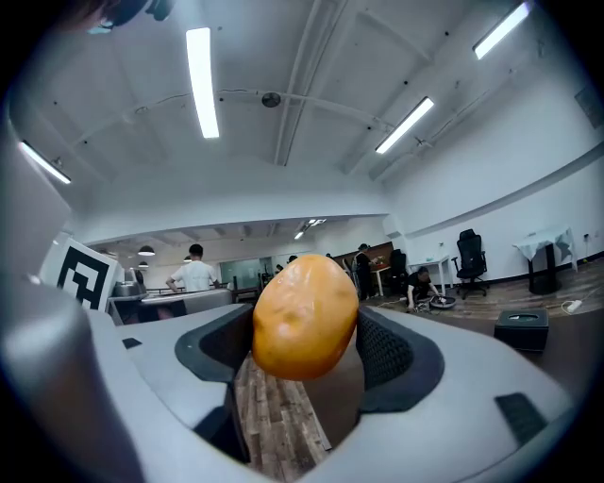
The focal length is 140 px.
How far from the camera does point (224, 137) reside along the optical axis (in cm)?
207.2

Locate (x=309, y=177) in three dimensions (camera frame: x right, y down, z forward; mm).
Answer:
(129, -1318, 3063)

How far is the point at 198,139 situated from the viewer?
193.1 centimetres

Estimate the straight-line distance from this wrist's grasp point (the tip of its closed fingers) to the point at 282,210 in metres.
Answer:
2.702

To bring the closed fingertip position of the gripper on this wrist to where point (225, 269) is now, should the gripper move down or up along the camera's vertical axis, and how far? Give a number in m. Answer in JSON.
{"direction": "down", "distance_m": 1.353}

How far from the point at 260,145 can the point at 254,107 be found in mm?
839

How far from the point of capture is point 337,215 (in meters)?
3.068

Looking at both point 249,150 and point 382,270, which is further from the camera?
point 382,270

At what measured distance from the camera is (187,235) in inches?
204.06

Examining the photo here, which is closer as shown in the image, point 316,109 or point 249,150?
point 316,109

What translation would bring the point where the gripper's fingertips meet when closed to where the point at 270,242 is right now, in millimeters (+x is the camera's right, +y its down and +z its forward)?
(-1485, 224, 6284)

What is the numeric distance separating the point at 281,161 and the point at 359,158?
174.5 cm

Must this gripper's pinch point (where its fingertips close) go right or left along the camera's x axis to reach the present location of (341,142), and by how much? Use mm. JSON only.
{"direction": "right", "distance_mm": 804}

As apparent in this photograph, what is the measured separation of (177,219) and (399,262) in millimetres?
5060

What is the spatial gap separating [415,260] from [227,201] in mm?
4573

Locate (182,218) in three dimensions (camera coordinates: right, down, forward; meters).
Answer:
(-2.201, -0.336, 2.153)

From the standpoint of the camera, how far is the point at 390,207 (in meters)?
3.656

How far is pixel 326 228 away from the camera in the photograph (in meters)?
6.866

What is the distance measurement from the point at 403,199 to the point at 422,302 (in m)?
2.545

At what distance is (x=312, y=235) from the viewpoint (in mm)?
6741

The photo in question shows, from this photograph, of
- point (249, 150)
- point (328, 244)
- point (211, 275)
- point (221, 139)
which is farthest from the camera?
point (328, 244)

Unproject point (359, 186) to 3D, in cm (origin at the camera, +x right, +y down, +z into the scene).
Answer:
(144.0, -130.6, 345.5)

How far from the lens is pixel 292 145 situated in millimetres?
2471

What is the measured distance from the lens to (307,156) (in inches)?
116.97

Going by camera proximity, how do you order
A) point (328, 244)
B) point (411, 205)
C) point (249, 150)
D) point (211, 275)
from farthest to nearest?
point (328, 244)
point (411, 205)
point (249, 150)
point (211, 275)

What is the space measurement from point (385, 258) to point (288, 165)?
389.1 centimetres
